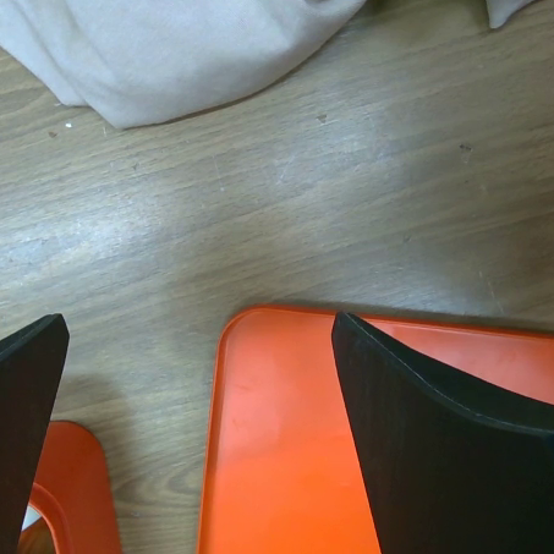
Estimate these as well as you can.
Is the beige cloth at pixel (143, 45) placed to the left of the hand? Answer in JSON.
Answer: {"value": true}
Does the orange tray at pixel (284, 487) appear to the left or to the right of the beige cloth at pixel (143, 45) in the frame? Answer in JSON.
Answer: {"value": "right"}
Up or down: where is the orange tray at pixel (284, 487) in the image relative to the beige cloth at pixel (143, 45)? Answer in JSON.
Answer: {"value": "down"}
